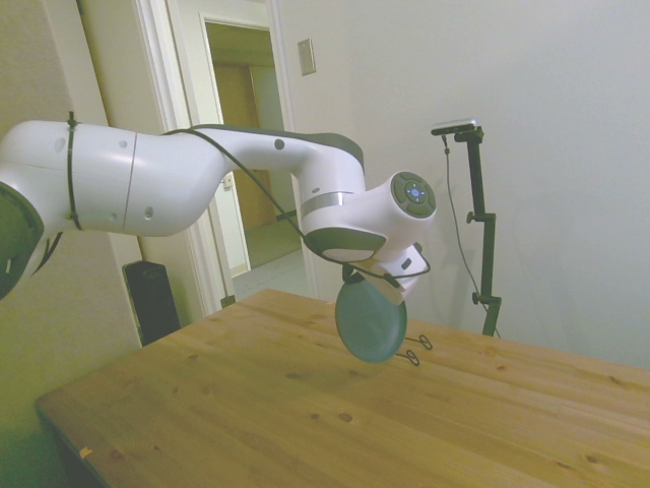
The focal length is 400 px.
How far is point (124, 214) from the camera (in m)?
0.39
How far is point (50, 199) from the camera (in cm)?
35.7
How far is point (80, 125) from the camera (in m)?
0.38
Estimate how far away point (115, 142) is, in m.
0.38
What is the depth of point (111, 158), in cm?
37.3
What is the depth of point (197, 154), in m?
0.43
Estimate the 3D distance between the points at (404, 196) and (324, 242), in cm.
11.6
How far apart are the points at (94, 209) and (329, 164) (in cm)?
28.4
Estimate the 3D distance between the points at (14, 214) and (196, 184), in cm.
15.4
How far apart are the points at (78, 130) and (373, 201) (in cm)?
32.3
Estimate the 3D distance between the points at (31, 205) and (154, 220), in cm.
10.1
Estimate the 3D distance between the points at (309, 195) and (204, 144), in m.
0.15
